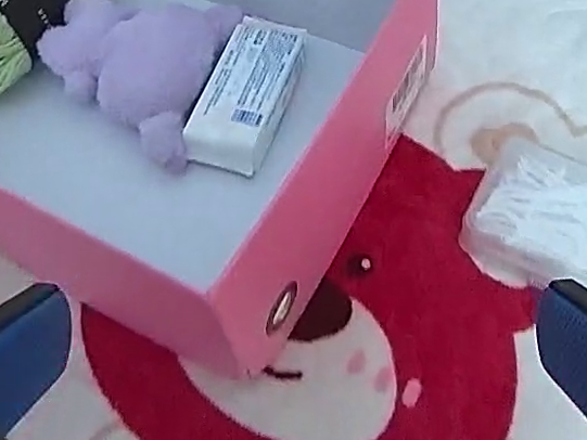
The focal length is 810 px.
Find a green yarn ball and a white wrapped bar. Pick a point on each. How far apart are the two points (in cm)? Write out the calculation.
Green yarn ball: pixel (8, 2), depth ≈ 42.2 cm
White wrapped bar: pixel (251, 93), depth ≈ 41.4 cm
Gap across the image ≈ 14.4 cm
Depth gap = 42.2 − 41.4 = 0.8 cm
Straight-line distance = √(gap across the image² + depth gap²) = √(14.4² + 0.8²) = 14.4 cm
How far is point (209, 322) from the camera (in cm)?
28.5
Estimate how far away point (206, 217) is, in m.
0.40
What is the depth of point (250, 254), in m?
0.27
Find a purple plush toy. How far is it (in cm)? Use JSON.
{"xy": [137, 55], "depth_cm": 42.6}
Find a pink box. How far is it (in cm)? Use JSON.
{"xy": [51, 217], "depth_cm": 28.2}
